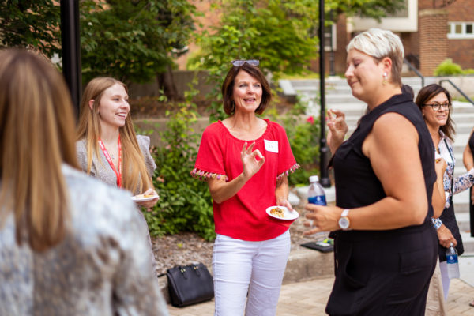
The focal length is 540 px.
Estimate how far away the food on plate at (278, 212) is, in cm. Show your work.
Endpoints: (270, 209), (284, 214)
True size ≈ 8.6 cm
Size in the image = √((284 - 270)² + (214 - 209)²) = 15 px
Distance = focal length · true size / size in the image = 540 · 8.6 / 15 = 309.6 cm
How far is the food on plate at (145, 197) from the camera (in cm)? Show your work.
Endpoints: (133, 196), (155, 196)
True size ≈ 12.9 cm
Size in the image = 155 - 133 = 22 px
Distance = focal length · true size / size in the image = 540 · 12.9 / 22 = 316.6 cm
